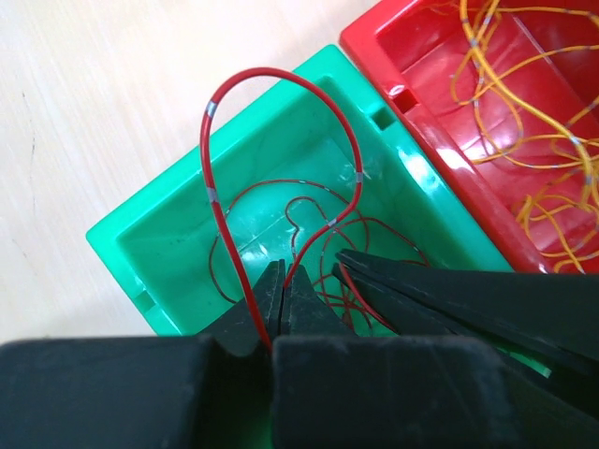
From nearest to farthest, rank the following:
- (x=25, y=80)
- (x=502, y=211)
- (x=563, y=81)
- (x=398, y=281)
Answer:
(x=398, y=281), (x=502, y=211), (x=563, y=81), (x=25, y=80)

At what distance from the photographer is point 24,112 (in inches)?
8.71

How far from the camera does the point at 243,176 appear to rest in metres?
0.177

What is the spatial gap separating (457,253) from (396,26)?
0.282 feet

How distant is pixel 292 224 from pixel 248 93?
0.265 ft

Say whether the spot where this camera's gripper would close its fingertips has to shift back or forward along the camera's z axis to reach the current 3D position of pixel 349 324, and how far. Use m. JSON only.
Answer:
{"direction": "forward", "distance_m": 0.054}

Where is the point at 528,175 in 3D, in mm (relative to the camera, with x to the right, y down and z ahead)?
(123, -29, 197)

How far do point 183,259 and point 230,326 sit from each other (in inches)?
4.04

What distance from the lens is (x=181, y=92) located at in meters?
0.215

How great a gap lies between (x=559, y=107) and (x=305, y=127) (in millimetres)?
142

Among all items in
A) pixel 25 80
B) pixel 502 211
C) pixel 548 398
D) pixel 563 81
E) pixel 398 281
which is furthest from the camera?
pixel 25 80

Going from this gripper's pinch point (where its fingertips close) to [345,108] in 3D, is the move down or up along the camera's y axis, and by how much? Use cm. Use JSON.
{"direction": "up", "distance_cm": 6.2}

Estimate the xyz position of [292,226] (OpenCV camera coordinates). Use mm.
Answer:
(-5, -2, 209)

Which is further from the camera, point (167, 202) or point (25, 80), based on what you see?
point (25, 80)

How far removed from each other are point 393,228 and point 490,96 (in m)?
0.089

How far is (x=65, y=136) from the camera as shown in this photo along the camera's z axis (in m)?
0.220

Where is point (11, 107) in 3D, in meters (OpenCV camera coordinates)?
(-0.178, -0.075, 0.222)

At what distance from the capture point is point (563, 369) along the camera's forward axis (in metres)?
0.066

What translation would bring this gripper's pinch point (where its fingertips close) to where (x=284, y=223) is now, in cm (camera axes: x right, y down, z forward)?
(-0.4, -2.0, 5.9)

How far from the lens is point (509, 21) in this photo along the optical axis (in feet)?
0.646

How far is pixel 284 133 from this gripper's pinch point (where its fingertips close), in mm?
57

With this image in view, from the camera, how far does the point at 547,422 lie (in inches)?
2.42

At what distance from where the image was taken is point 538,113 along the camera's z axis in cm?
19.4

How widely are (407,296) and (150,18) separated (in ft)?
0.720

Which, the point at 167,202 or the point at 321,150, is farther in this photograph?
the point at 321,150

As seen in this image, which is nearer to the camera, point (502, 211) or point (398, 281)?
point (398, 281)

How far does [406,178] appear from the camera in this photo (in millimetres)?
131
